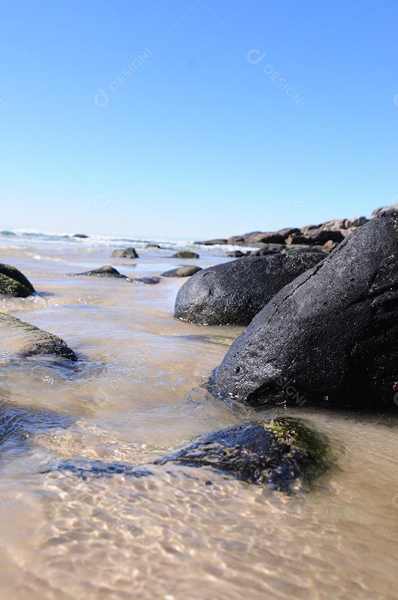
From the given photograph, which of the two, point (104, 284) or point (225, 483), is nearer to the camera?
point (225, 483)

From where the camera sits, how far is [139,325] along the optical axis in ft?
21.0

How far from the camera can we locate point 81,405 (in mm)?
3369

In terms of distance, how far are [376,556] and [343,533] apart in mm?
166

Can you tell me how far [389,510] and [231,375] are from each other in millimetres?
1826

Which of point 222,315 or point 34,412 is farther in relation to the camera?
point 222,315

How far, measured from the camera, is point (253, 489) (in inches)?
90.7

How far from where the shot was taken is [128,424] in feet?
10.2

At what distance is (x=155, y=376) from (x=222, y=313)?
9.60ft

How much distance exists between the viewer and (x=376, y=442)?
118 inches

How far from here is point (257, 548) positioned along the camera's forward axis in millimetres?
1899

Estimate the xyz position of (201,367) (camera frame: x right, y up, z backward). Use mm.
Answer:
(20, -611, -4559)

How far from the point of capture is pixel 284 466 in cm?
247

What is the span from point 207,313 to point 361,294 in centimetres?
358

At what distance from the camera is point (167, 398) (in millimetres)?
3711

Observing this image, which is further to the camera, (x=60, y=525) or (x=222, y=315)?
(x=222, y=315)

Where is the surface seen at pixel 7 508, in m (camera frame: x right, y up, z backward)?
(-0.77, -0.84, -2.02)

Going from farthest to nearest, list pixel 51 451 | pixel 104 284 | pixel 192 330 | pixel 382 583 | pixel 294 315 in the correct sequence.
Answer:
1. pixel 104 284
2. pixel 192 330
3. pixel 294 315
4. pixel 51 451
5. pixel 382 583

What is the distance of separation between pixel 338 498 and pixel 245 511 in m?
0.48

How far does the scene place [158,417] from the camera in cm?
330

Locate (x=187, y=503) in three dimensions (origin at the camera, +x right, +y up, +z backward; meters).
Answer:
(-0.05, -0.88, -2.18)

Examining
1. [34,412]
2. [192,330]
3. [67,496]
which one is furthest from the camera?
[192,330]

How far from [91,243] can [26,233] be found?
12543mm
